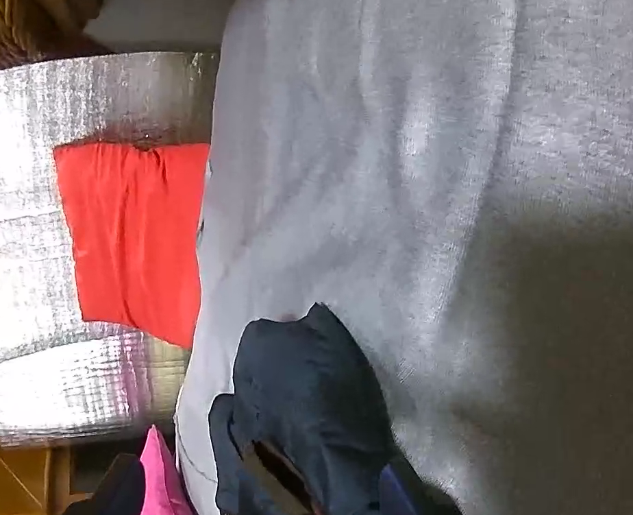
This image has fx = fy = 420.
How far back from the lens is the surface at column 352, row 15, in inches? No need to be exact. 9 in
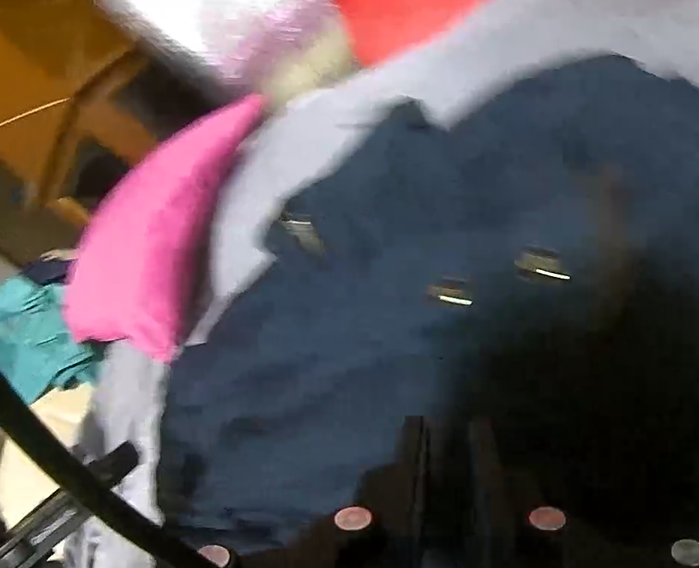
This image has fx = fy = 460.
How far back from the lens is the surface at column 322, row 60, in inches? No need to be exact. 35 in
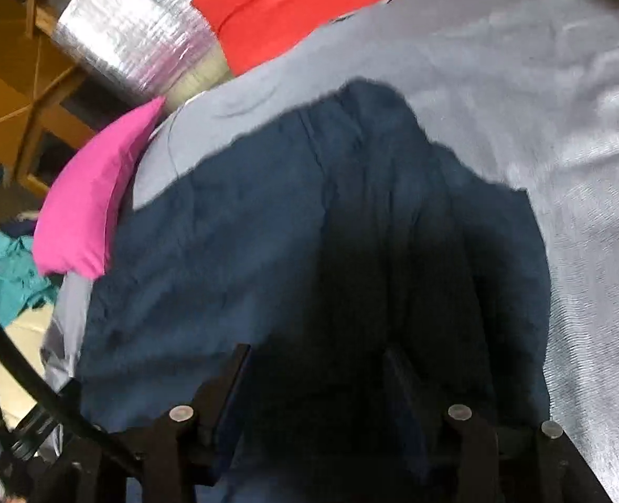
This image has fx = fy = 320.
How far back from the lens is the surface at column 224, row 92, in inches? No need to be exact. 21 in
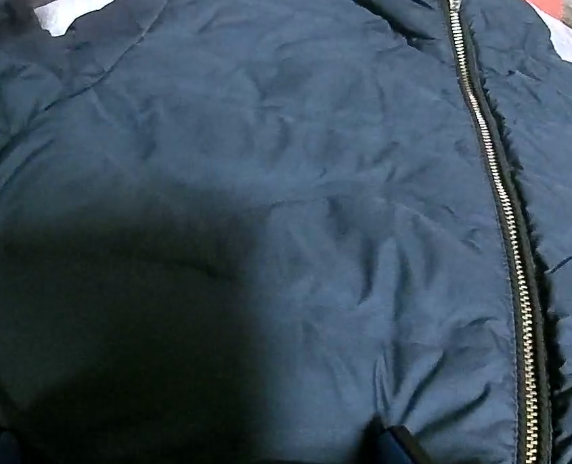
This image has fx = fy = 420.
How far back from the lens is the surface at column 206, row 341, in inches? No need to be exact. 4 in
